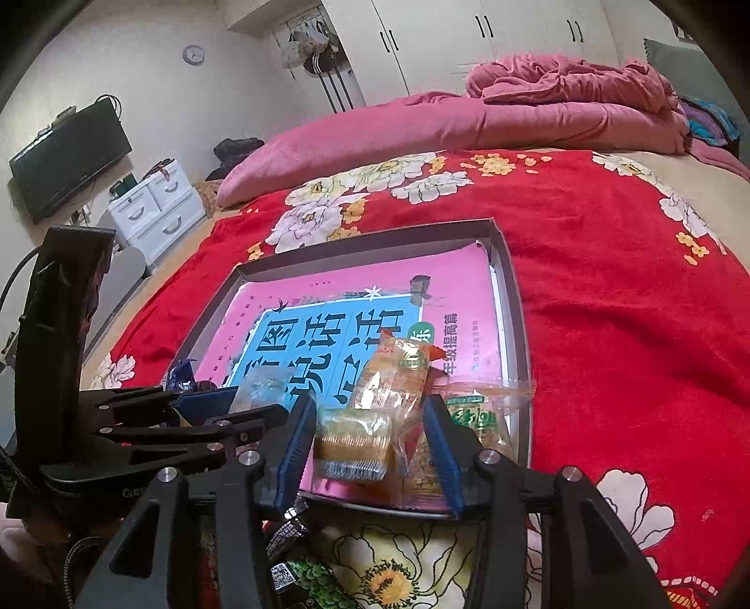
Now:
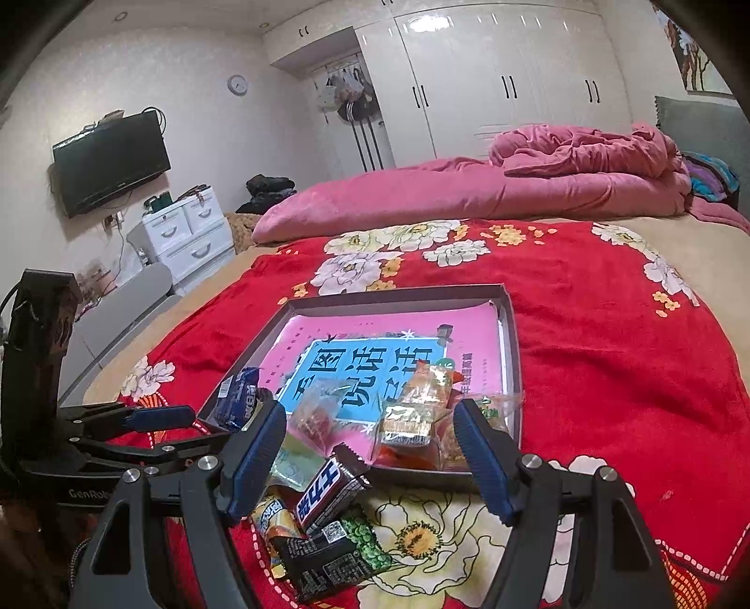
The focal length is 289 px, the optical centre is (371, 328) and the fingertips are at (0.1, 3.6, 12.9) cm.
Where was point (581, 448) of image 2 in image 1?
[615, 454]
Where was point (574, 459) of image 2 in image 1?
[606, 474]
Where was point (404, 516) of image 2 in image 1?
[370, 553]
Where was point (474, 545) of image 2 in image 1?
[459, 597]
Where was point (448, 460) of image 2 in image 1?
[420, 489]
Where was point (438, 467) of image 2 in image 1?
[406, 500]
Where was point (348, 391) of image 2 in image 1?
[297, 377]
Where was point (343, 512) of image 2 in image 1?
[288, 551]
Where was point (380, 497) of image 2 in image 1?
[337, 526]
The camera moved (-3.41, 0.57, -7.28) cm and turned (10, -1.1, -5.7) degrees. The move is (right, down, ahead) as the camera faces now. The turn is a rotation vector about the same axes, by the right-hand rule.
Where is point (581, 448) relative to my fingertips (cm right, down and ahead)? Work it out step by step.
In image 1: (615, 454)
Lens distortion: too large to triangulate
Estimated depth ~ 15.5 cm
Right of the camera ~ 15.3 cm
Down from the camera ~ 8.7 cm
From the fingertips = (right, down, depth) - fingertips = (15.3, 8.7, 15.5) - (0.1, 3.6, 12.9) = (15.2, 5.1, 2.6) cm
Between the fingers? no
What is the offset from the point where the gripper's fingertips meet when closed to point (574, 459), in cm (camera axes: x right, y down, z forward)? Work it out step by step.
In image 1: (606, 474)
Lens distortion: too large to triangulate
Estimated depth ~ 14.7 cm
Right of the camera ~ 14.0 cm
Down from the camera ~ 9.1 cm
From the fingertips = (right, down, depth) - fingertips = (14.0, 9.1, 14.7) - (0.1, 3.6, 12.9) = (13.9, 5.5, 1.8) cm
Between the fingers? no
